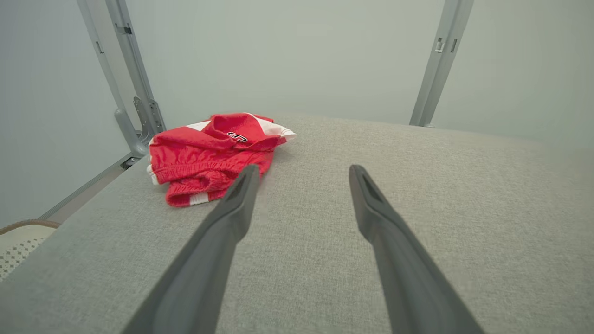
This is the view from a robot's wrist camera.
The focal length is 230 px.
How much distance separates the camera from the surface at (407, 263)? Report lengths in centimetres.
6.6
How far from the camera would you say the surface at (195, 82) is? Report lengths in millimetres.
735
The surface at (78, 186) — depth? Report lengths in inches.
24.0
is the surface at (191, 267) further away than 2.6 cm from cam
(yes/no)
Yes
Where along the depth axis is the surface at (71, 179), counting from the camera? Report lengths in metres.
0.590
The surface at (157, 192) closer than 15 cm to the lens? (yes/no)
No
